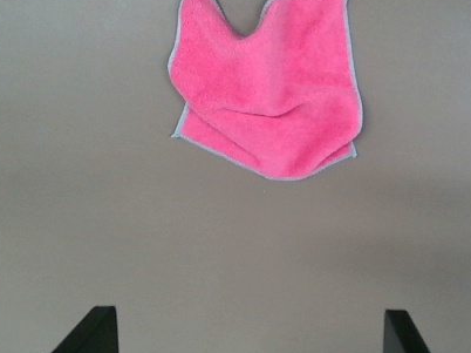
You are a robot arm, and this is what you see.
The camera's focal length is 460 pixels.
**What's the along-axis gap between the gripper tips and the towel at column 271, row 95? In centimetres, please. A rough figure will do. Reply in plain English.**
The gripper's remaining advance to be level with the towel is 36cm.

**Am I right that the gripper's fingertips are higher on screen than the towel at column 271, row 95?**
No.

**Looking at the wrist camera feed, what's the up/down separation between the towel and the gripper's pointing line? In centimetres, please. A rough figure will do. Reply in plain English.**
Relative to where the jaws point in the wrist view, the towel is 8cm up.

